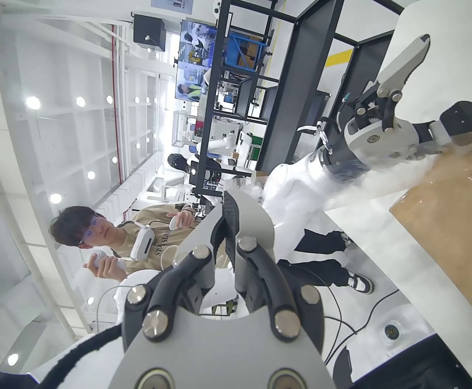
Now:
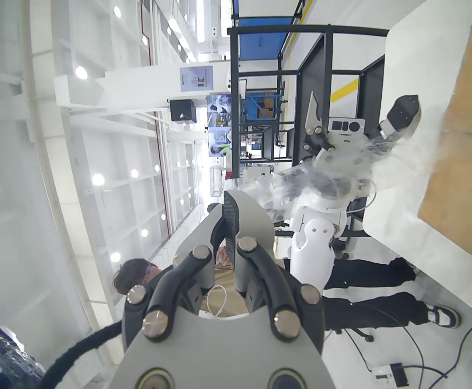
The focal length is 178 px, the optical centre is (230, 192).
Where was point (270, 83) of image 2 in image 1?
[258, 27]
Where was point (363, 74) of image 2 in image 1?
[358, 46]
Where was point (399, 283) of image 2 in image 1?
[331, 252]
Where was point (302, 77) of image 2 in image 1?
[299, 29]
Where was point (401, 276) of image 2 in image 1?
[333, 246]
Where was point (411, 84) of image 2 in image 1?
hidden
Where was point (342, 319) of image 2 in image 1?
hidden
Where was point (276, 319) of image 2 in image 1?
on the gripper
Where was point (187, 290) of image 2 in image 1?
on the gripper
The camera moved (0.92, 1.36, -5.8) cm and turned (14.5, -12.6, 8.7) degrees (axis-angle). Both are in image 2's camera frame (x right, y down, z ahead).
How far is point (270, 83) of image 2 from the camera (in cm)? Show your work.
Match in image 1: (258, 27)
Lens distortion: too large to triangulate
Estimated depth: about 321.2 cm
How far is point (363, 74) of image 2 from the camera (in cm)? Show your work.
Match in image 1: (358, 46)
Lens distortion: too large to triangulate
Estimated depth: about 78.3 cm
